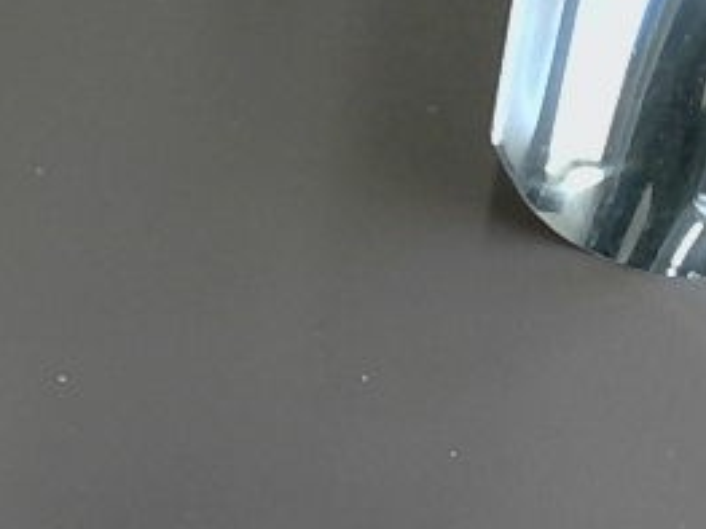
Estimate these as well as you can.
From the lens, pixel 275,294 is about 0.289 metres away.
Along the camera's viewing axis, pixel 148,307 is 0.294 metres out.
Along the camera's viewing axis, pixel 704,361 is 0.273 metres out.
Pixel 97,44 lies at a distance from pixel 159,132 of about 0.026 metres.
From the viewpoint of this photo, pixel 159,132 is 0.296 metres away.
